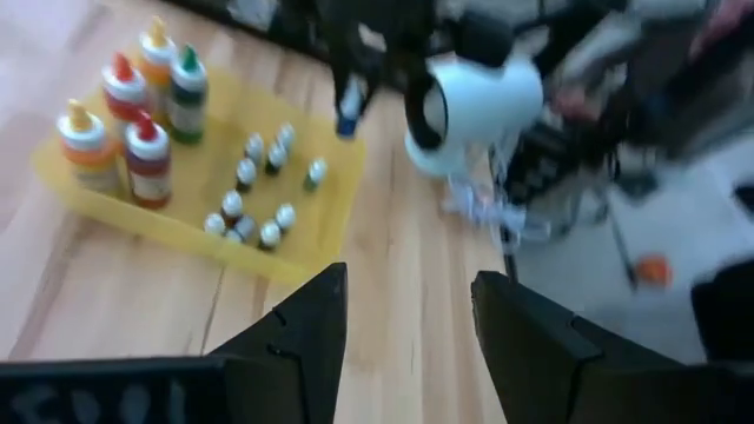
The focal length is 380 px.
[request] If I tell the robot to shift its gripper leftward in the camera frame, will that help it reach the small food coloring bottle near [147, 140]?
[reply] yes
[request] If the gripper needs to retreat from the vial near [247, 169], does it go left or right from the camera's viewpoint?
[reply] right
